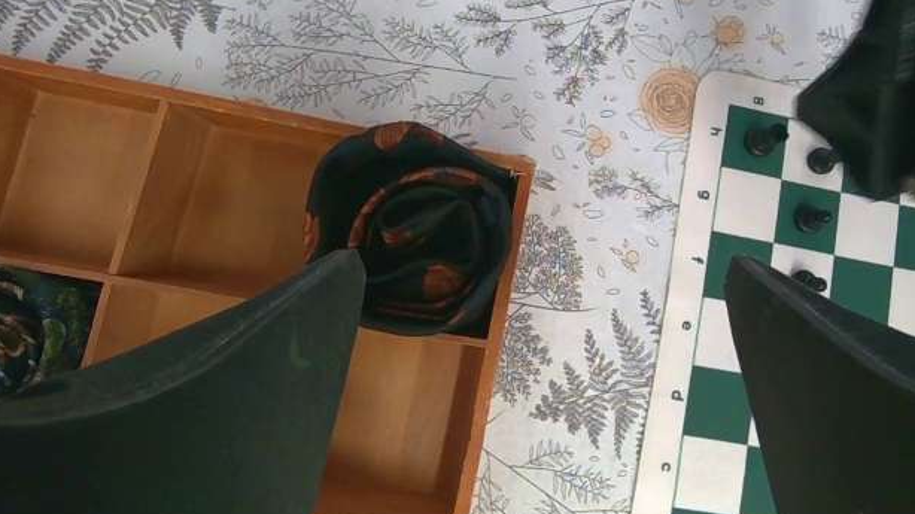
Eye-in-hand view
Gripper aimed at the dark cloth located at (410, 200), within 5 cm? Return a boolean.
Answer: false
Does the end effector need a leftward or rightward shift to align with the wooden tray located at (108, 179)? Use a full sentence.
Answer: Compared with the jaws, the wooden tray located at (108, 179) is off to the left.
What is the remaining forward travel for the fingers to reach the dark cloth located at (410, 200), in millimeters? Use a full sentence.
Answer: The approach-axis offset between the TCP and the dark cloth located at (410, 200) is 97 mm.
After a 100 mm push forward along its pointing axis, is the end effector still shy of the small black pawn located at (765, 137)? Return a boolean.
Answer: true
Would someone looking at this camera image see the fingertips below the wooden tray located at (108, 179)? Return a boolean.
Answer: True.
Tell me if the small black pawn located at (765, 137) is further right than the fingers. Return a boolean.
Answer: true
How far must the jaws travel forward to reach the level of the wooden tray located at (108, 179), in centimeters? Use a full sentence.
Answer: The fingertips would draw level with the wooden tray located at (108, 179) after a forward move of 12.9 cm.
